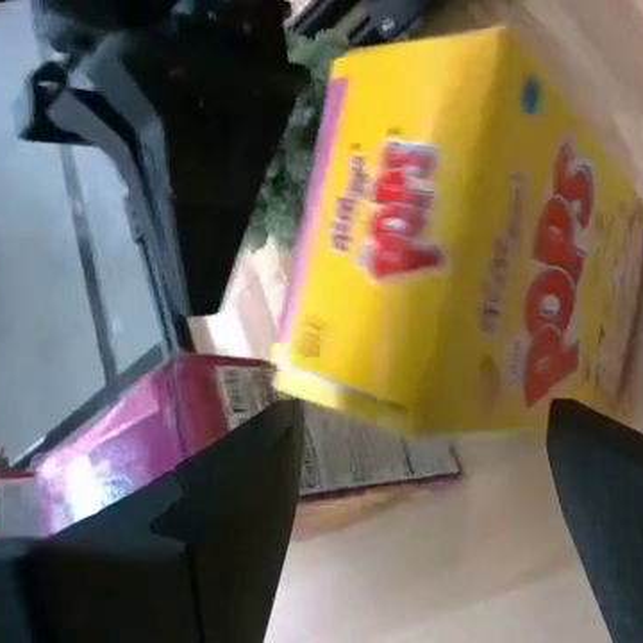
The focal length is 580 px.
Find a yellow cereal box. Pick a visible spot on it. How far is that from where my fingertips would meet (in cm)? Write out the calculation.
Where the fingertips would meet: pixel (434, 427), depth ≈ 11.0 cm
Yellow cereal box: pixel (470, 258), depth ≈ 10.2 cm
Forward = object depth − fingertip depth = 10.2 − 11.0 = -0.8 cm
Right of the fingertips ≈ 0.6 cm
Down from the fingertips ≈ -3.1 cm
Distance = √(forward² + right² + down²) = √((-0.8)² + 0.6² + (-3.1)²) = 3.3 cm
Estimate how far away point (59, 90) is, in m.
0.190
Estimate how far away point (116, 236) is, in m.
2.010
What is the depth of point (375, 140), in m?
0.105
